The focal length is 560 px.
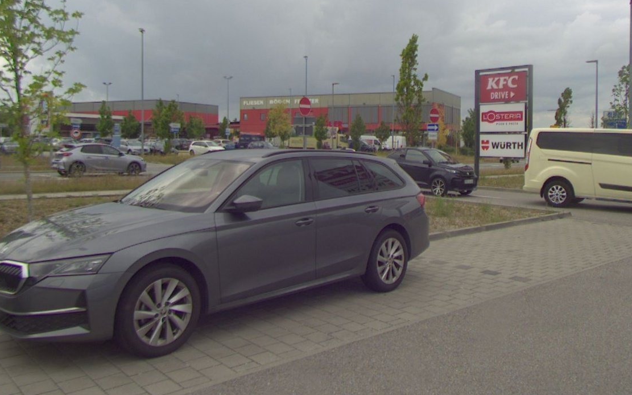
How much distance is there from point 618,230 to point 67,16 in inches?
419

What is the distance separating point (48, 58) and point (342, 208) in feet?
21.7

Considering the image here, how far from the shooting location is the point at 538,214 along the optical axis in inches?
459

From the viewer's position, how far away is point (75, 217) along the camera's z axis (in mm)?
4531

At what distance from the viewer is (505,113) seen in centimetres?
2164

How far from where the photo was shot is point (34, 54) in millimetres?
9483

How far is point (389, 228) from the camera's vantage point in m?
6.03

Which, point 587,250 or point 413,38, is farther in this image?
point 413,38

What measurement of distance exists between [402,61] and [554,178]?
51.0ft

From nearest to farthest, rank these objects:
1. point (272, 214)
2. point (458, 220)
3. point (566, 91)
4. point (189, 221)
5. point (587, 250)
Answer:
point (189, 221) → point (272, 214) → point (587, 250) → point (458, 220) → point (566, 91)

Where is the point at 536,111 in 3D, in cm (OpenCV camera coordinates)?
(820, -308, 2068)

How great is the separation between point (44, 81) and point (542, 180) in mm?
11713

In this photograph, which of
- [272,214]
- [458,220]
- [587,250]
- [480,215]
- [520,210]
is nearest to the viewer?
[272,214]

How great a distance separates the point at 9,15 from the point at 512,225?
9.55 metres

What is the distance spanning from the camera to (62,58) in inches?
372

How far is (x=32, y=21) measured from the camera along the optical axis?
9.28m

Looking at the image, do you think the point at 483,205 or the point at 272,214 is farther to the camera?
the point at 483,205

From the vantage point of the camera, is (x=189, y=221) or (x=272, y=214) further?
(x=272, y=214)

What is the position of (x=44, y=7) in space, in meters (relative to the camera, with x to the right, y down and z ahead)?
(-4.63, -3.13, 9.47)

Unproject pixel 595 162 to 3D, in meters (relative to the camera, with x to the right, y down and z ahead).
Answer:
(6.87, -0.83, 13.76)

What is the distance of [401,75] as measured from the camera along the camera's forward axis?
28.9 meters

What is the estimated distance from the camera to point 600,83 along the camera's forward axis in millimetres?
36022

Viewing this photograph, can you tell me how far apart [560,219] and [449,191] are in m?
3.63
